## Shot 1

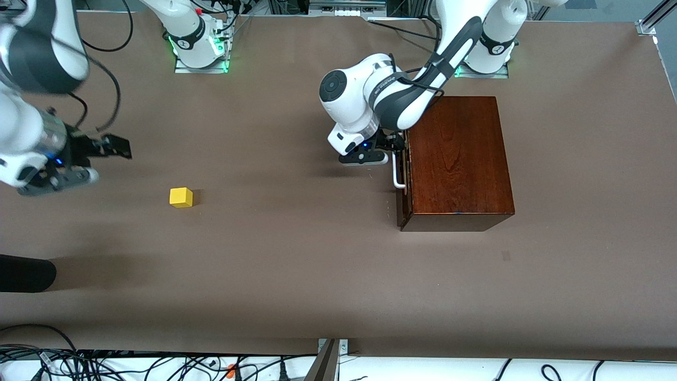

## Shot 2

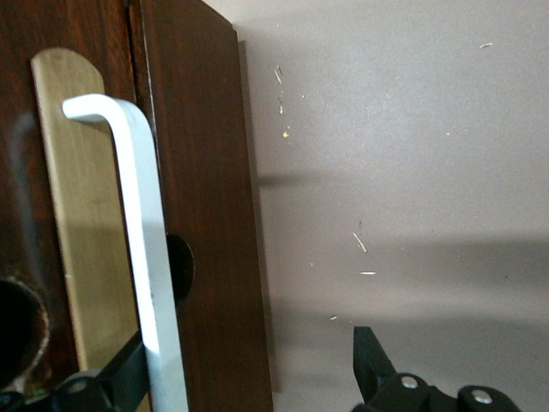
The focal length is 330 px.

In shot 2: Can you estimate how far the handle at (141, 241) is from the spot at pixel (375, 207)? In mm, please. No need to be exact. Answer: 170
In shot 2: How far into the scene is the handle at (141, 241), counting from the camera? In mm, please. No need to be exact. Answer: 122
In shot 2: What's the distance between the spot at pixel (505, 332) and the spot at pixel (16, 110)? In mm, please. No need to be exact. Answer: 287
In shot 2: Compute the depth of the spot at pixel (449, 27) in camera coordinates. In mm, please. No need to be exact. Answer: 208
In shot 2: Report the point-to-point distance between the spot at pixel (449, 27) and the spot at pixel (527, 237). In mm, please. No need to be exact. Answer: 141
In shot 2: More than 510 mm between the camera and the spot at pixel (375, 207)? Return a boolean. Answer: false
